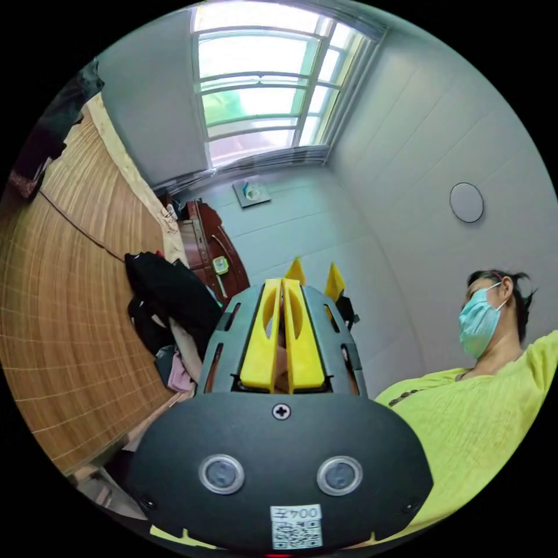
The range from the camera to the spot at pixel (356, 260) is 2.1 m.
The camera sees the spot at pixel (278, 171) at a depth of 2.4 m.
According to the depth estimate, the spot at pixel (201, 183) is 2.1 m from the camera.
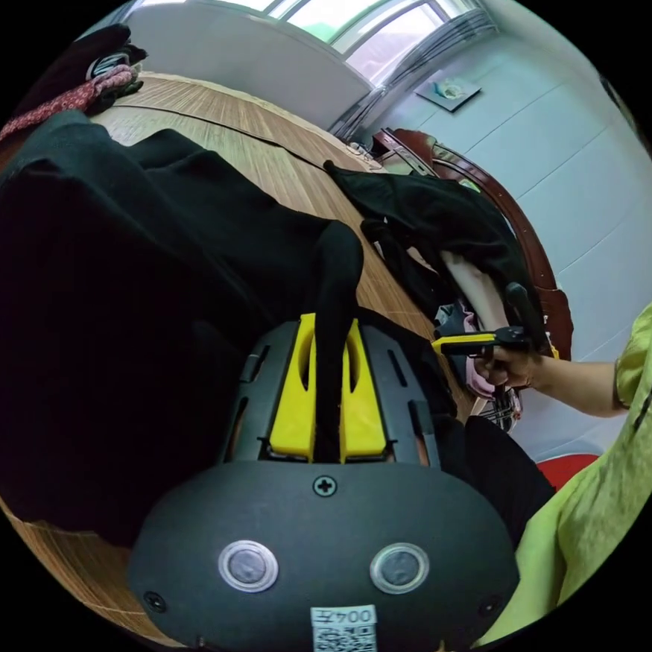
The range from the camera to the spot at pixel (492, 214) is 0.5 m.
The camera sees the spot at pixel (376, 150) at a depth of 1.5 m.
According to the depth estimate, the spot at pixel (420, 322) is 0.4 m from the camera.
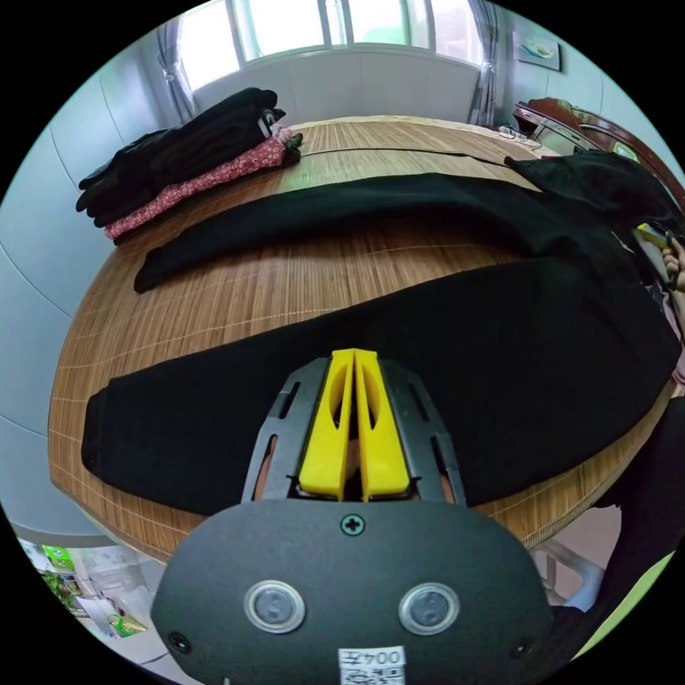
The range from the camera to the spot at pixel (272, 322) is 0.2 m.
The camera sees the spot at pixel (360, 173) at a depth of 0.3 m.
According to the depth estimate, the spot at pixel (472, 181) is 0.3 m from the camera.
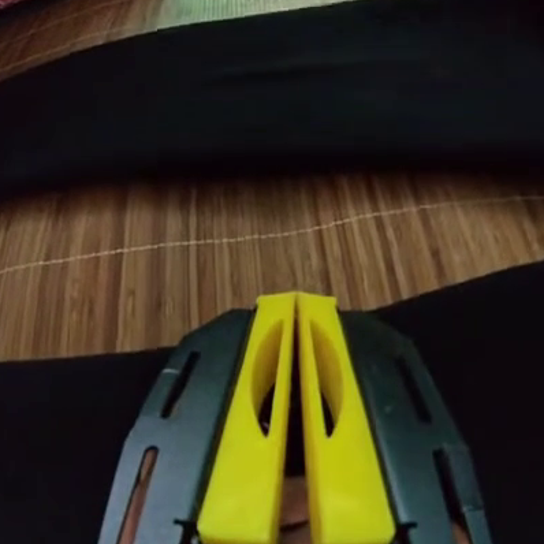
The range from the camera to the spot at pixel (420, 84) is 0.2 m.
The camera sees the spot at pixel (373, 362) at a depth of 0.1 m.
